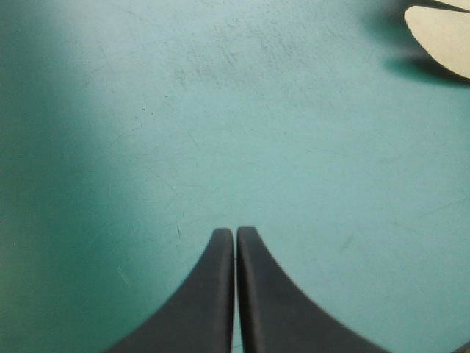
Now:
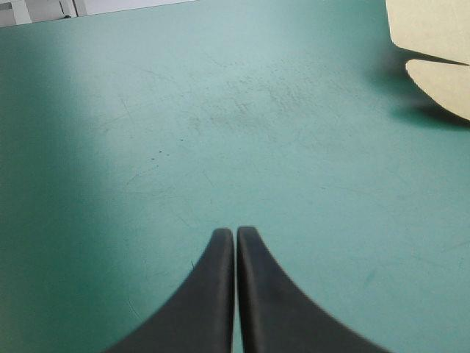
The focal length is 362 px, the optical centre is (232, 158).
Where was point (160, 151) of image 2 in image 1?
[144, 109]
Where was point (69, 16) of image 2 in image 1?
out of view
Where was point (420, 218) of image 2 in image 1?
[401, 182]
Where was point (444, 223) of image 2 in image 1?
[424, 187]
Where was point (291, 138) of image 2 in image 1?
[279, 95]
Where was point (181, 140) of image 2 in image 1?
[166, 95]
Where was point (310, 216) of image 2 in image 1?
[294, 181]
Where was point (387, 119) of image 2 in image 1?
[380, 73]
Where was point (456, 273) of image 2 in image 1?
[429, 239]
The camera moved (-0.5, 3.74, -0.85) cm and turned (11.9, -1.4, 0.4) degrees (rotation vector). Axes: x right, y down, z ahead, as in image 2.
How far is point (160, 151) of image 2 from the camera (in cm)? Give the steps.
Same point in image 1: (144, 109)
Lens distortion: small
Corrected for the turn = (144, 109) rotated by (-11.9, 1.4, -0.4) degrees = (154, 185)
Parallax in y = 185 − 151 = 34 px
Pixels from centre = 185 − 158 = 27 px
Depth = (focal length × move down − pixels from centre × move ahead) ÷ parallax = (362 × 3.74 − 27 × (-0.85)) ÷ 34 = (1353.88 − (-22.95)) ÷ 34 = 1376.83 ÷ 34 = 40.5 cm
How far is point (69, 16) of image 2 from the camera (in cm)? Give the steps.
Same point in image 1: out of view, so can't triangulate
Estimated depth ≈ 71.2 cm
